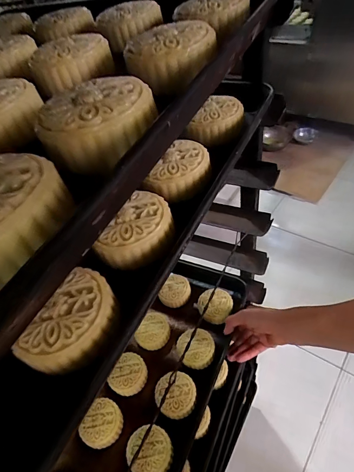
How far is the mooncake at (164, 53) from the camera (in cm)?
22.8
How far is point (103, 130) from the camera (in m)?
0.163
